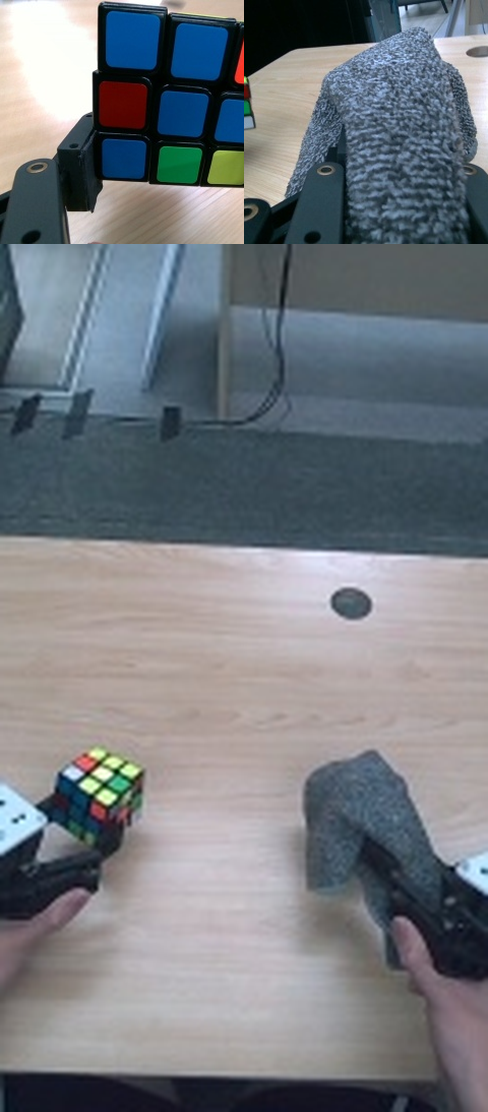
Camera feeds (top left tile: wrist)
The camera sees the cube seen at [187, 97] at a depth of 7 centimetres.
